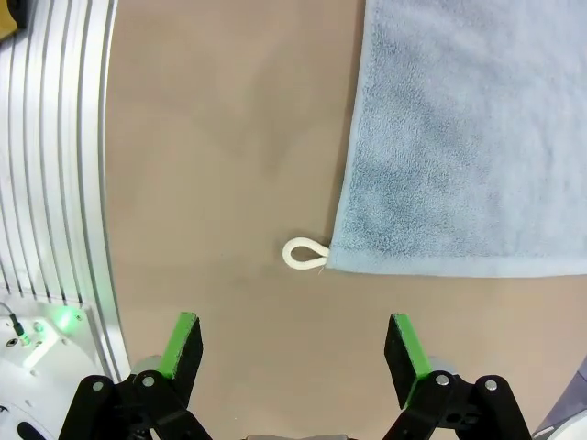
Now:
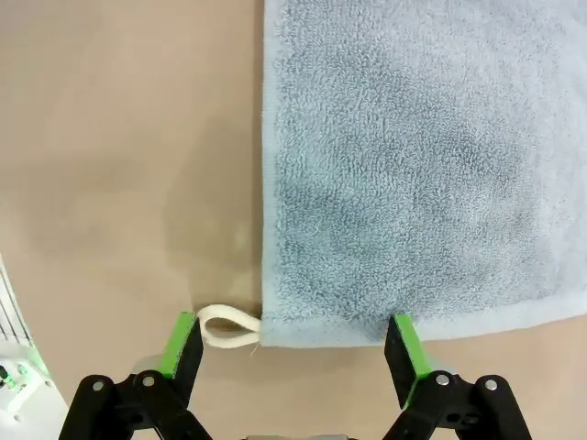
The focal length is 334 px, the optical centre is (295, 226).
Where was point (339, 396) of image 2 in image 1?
[368, 315]
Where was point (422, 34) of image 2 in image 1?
[443, 83]
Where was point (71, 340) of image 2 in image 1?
[164, 268]
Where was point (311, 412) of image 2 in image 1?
[346, 329]
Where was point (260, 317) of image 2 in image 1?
[328, 246]
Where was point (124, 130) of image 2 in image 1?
[261, 111]
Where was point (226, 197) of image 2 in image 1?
[322, 163]
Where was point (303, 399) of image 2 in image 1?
[343, 316]
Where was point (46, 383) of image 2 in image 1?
[62, 341]
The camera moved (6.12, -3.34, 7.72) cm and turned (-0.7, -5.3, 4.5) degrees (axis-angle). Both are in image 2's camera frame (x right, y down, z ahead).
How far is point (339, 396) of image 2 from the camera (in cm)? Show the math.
Match in image 1: (368, 315)
Lens distortion: too large to triangulate
Depth by eye ≈ 16.8 cm
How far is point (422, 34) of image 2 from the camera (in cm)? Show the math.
Match in image 1: (443, 83)
Lens distortion: too large to triangulate
Depth by eye ≈ 10.8 cm
